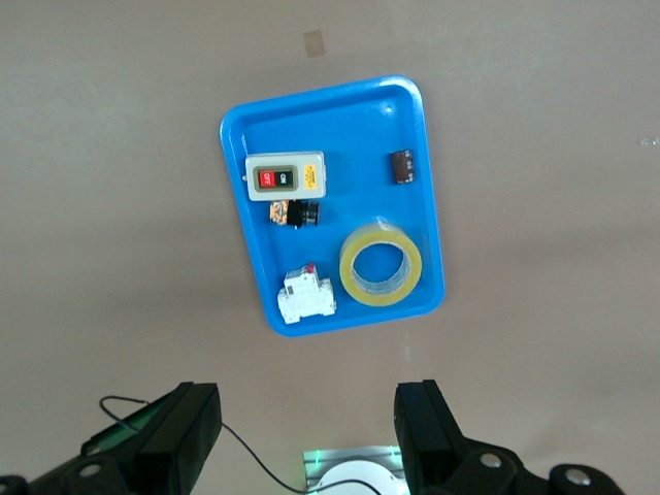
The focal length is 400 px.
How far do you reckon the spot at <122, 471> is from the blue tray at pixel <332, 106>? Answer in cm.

49.0cm

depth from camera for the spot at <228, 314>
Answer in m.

0.618m

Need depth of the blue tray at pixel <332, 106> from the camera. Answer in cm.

52.9cm

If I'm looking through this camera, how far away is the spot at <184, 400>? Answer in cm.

16.8cm

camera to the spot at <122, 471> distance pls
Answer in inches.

4.6in

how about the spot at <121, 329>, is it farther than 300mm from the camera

yes

